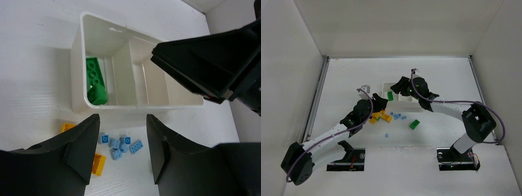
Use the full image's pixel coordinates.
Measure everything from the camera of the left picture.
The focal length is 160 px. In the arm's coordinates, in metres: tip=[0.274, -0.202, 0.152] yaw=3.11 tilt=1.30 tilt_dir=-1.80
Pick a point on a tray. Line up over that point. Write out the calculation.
Tray: at (77, 69)
Going straight down, the gripper lands at: (76, 135)
Error right in the picture ≈ -0.027 m
Error up in the picture ≈ 0.084 m
Picture right, in the arm's axes = (cos(yaw), sin(yaw)) = (cos(3.11), sin(3.11)) = (-1.000, 0.032)
Picture up, in the arm's axes = (-sin(yaw), cos(yaw)) = (-0.032, -1.000)
Move = error right · picture right + error up · picture up = -0.027 · (-1.000, 0.032) + 0.084 · (-0.032, -1.000) = (0.024, -0.085) m
Target = tip + move = (0.274, -0.202) + (0.024, -0.085) = (0.298, -0.287) m
Distance to move = √(0.024² + (-0.085)²) = 0.088 m
Lined up before the move (within 0.02 m)? 0.088 ≥ 0.02, so no
